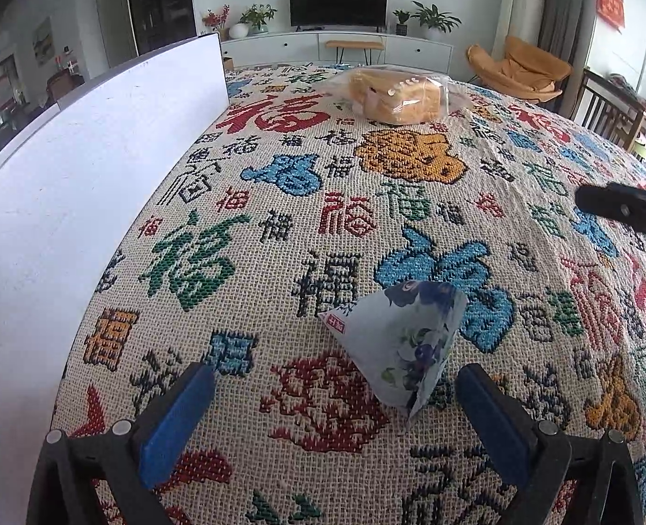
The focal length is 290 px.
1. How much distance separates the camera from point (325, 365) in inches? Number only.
4.4
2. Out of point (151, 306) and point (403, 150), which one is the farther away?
point (403, 150)
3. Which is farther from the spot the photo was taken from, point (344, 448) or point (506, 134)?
point (506, 134)
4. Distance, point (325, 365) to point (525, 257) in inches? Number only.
5.3
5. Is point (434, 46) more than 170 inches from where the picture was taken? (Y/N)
N
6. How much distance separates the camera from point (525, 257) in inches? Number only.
5.7
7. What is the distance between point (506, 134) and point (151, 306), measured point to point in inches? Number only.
14.6
